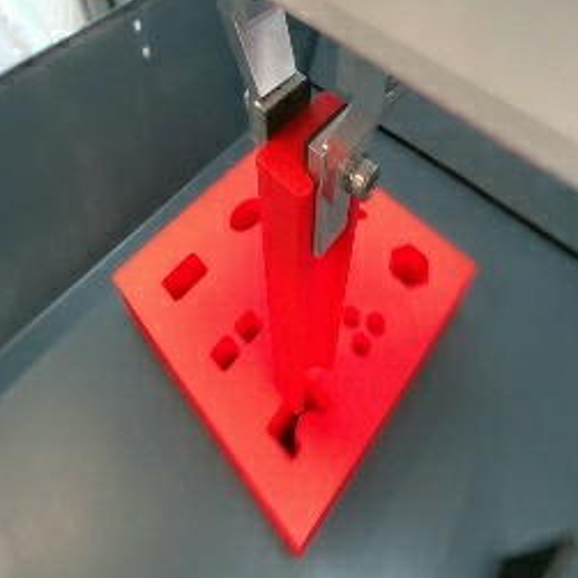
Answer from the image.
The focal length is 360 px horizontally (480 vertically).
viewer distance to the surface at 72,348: 33.9 centimetres
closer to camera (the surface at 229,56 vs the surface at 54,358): the surface at 54,358
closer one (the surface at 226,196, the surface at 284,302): the surface at 284,302
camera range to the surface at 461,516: 27.4 centimetres
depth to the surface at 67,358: 33.4 centimetres
